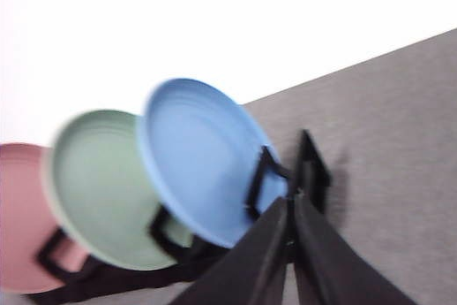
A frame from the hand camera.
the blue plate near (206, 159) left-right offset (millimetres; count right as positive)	-90
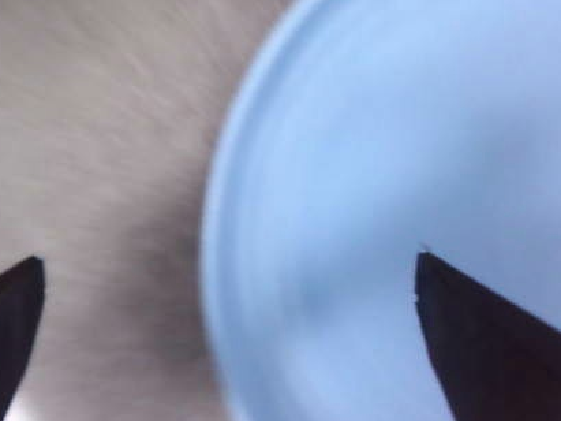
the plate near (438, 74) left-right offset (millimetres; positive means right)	61
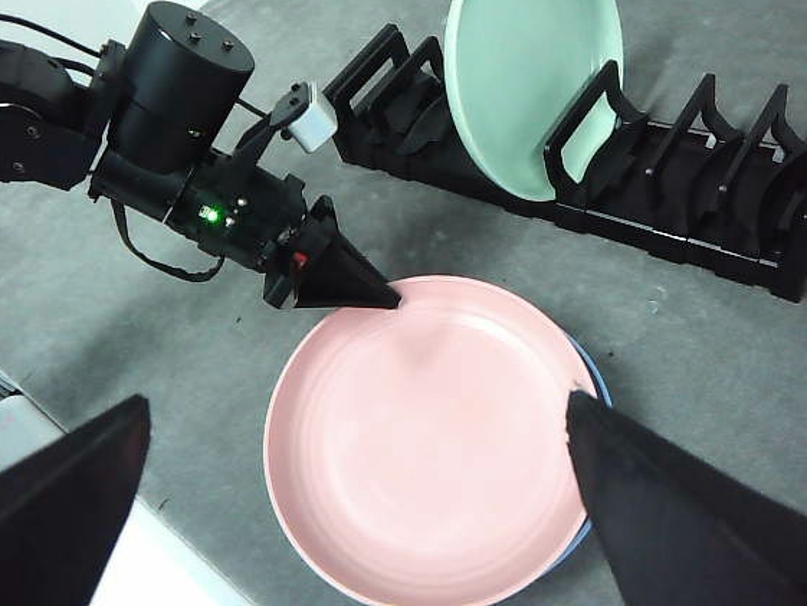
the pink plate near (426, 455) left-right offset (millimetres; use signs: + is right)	44
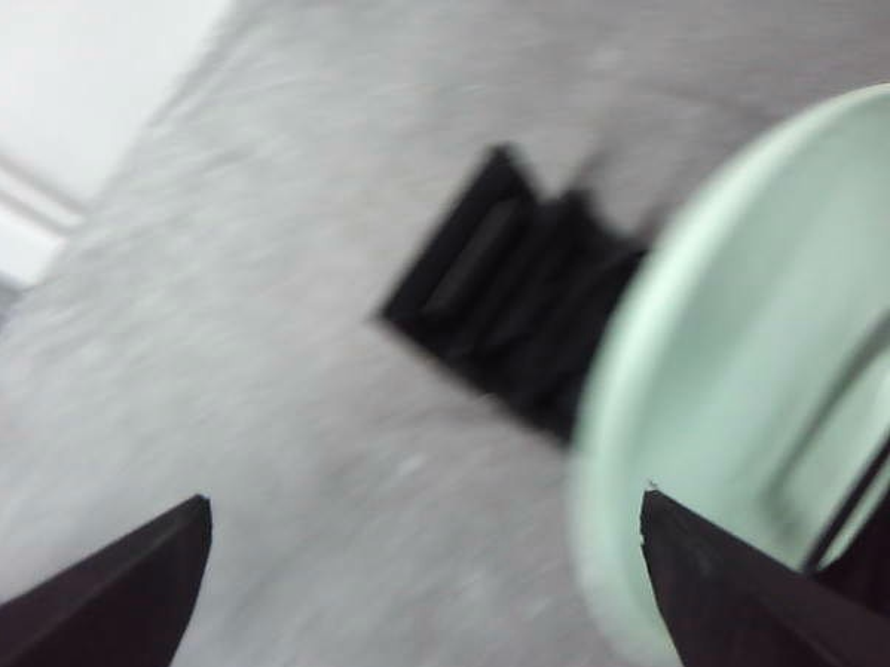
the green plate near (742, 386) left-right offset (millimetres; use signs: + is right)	107
